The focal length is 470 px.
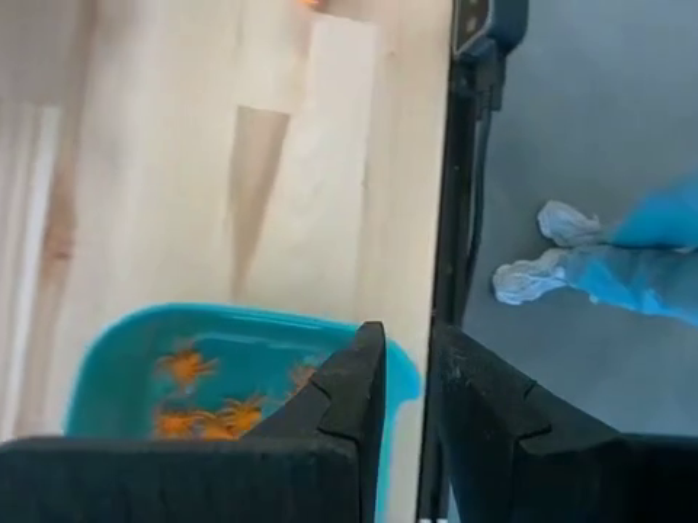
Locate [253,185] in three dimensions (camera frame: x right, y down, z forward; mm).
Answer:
(-57, -46, 287)

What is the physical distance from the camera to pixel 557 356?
120.2 centimetres

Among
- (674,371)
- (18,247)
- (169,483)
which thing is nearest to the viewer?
(169,483)

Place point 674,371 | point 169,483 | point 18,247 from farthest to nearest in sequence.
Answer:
point 674,371 → point 18,247 → point 169,483

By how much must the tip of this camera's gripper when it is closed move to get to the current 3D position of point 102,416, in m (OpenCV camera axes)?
(-0.126, 0.050, 0.107)

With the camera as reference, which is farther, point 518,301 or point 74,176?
point 518,301

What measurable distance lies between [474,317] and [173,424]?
1004 millimetres

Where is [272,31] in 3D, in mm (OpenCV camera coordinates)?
(-47, -144, 296)

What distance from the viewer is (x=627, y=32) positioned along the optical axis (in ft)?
4.39

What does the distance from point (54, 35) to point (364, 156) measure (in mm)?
188

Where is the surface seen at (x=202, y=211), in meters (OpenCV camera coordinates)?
(-0.085, -0.029, 0.280)

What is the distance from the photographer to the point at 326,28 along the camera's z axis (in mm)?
303

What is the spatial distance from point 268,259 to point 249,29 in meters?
0.14

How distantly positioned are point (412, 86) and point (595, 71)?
126.7 cm

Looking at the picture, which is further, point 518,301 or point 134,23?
point 518,301

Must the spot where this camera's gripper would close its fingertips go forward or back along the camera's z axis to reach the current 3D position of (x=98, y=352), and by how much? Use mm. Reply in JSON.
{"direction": "forward", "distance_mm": 83}

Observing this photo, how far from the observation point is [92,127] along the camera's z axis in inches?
10.68

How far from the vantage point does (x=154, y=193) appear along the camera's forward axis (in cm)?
27.6

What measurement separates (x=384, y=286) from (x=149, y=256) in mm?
140

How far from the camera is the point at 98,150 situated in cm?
27.1

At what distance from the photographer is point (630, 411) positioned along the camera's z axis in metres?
1.23

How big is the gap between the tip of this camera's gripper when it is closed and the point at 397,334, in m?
0.19

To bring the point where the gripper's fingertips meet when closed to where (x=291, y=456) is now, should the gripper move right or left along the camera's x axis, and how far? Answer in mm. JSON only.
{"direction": "left", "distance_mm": 19}

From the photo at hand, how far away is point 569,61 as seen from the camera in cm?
129.3

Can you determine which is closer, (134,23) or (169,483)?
(169,483)

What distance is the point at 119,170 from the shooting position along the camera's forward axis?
0.895 feet

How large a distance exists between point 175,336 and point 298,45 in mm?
192
